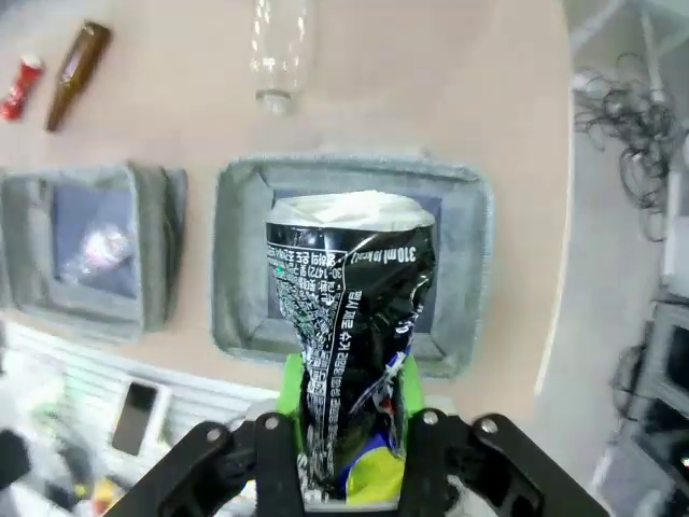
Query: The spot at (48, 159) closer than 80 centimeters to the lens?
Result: Yes
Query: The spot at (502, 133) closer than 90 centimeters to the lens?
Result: Yes
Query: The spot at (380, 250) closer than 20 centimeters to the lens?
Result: Yes
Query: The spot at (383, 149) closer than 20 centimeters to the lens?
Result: No
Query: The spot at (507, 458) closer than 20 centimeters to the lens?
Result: Yes
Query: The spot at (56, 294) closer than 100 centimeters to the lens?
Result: Yes
